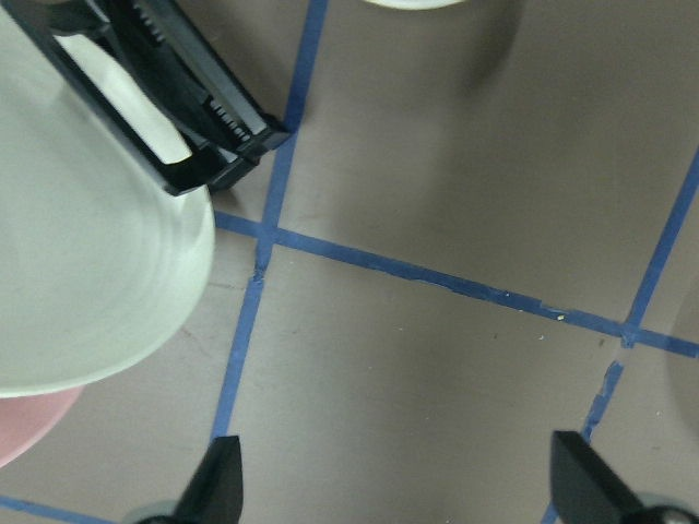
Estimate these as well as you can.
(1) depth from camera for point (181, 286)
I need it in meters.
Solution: Approx. 0.251 m.
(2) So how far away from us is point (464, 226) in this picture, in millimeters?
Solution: Approx. 313 mm.
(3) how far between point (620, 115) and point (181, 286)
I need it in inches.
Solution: Approx. 10.4 in.
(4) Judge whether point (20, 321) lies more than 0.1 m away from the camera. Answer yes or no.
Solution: Yes.
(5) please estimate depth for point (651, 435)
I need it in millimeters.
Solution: Approx. 350 mm.
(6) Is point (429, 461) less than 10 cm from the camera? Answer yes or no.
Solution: No.
